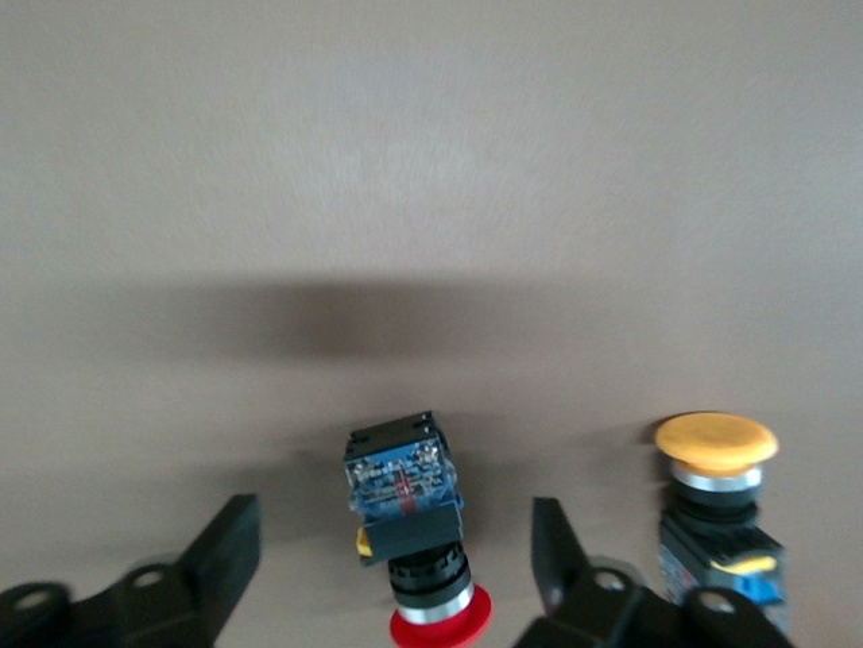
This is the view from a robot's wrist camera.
Is the yellow-capped button seen at (715, 444) beyond where the jaws end up after a 6 centimetres advance along their pointing direction? True or false? false
What's the lateral misalignment of the yellow-capped button seen at (715, 444) relative to the jaws? Give it in cm. No need to be exact. Write numbers in words. eleven centimetres right
Going by the picture from the wrist, should the gripper shift up or shift down to point at the yellow-capped button seen at (715, 444)? up
